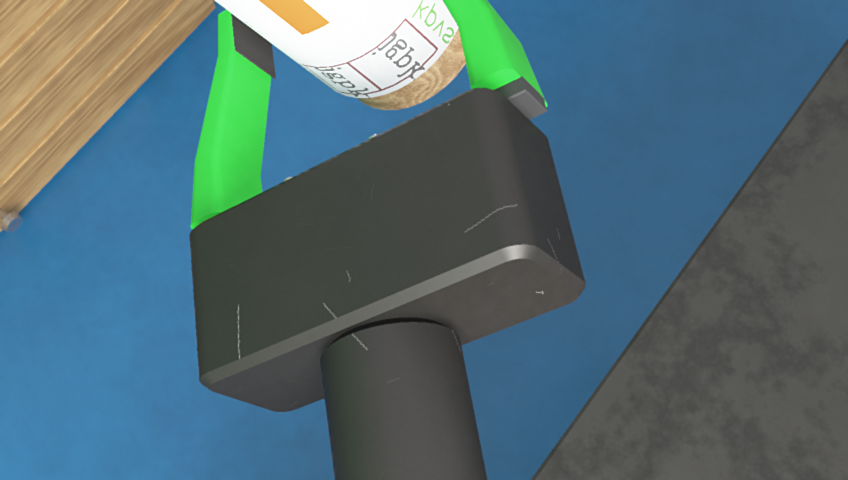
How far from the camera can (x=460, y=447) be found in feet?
0.98

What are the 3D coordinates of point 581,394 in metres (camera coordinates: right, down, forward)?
(0.188, 0.185, 1.284)

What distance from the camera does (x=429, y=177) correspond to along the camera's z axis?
31.5cm

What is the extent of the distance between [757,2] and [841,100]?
802 millimetres

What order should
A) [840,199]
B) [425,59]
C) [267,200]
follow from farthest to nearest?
[840,199] > [425,59] > [267,200]

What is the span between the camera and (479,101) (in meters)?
0.32

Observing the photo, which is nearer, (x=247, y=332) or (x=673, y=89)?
(x=247, y=332)

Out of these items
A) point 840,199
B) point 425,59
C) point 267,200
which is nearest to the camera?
point 267,200

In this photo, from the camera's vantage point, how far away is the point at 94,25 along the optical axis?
124.7 centimetres

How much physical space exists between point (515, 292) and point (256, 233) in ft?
0.29

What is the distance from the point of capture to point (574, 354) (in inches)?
51.14

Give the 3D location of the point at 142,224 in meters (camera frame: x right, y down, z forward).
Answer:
(-0.358, -0.020, 1.363)

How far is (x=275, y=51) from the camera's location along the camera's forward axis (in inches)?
56.48

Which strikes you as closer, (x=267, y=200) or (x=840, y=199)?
(x=267, y=200)

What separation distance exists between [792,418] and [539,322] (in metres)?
0.69

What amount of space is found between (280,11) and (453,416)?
15.7cm

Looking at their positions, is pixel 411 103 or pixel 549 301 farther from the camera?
pixel 411 103

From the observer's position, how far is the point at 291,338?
1.059 ft

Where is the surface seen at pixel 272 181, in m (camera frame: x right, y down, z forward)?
(-0.194, -0.075, 1.377)

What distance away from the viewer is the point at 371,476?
0.29 m

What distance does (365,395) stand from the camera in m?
0.30

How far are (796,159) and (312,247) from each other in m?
0.45

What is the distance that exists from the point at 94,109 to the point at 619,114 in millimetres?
672
